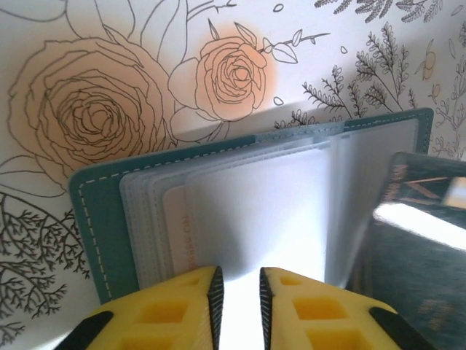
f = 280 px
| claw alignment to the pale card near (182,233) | Left: 18 mm; up: 19 mm |
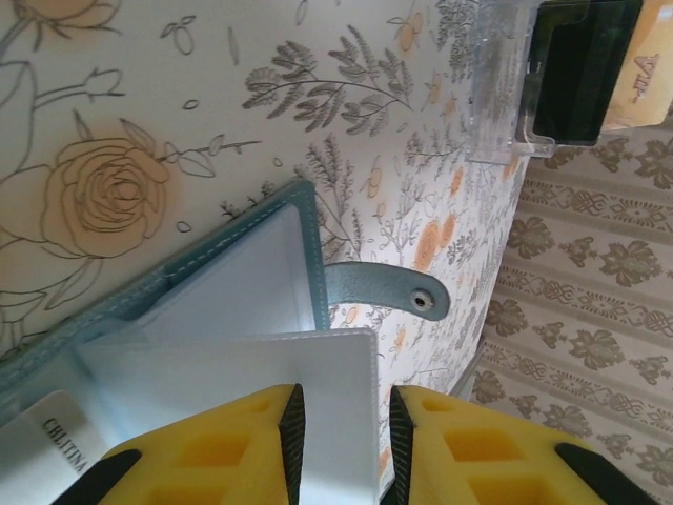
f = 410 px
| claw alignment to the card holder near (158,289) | Left: 47 mm; up: 20 mm |
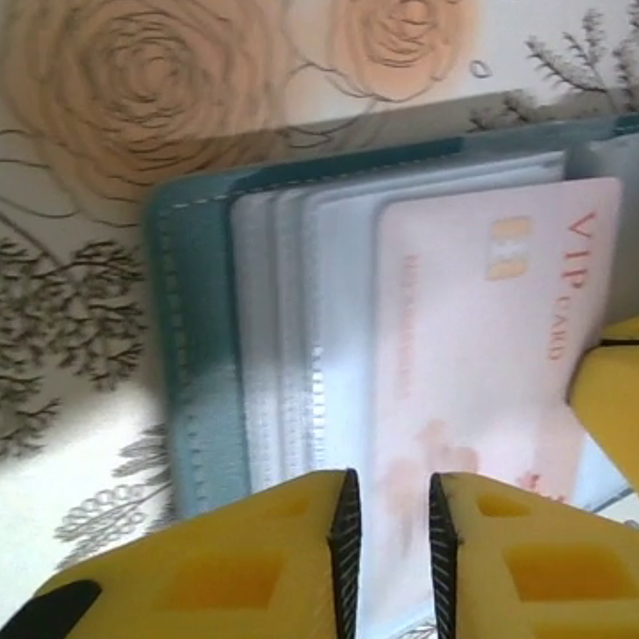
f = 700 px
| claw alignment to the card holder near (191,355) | Left: 31 mm; up: 12 mm |
